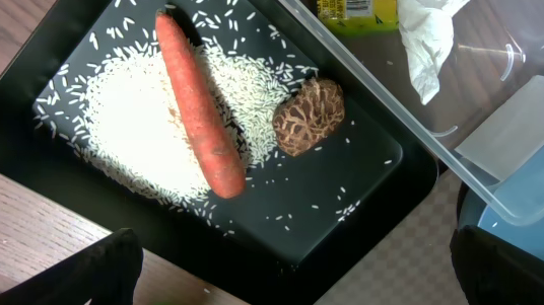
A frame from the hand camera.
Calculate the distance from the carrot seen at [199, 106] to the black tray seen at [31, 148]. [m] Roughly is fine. 0.12 meters
